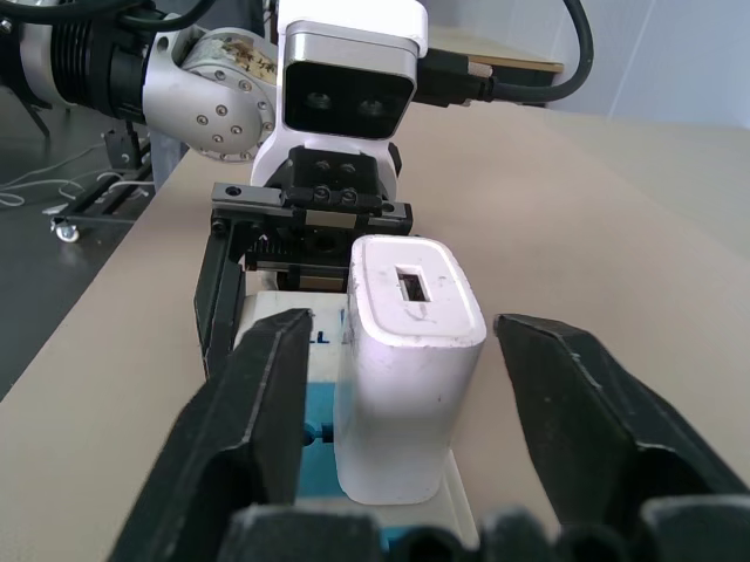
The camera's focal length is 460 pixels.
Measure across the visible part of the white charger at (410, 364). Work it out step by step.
Actual size ≈ 6.3 cm
Opposite edges: (394, 503), (425, 239)
Size in the image = √((425 - 394)² + (503 - 239)²) = 266 px
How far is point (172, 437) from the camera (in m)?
0.062
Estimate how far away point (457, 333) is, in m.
0.082
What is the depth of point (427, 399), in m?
0.089
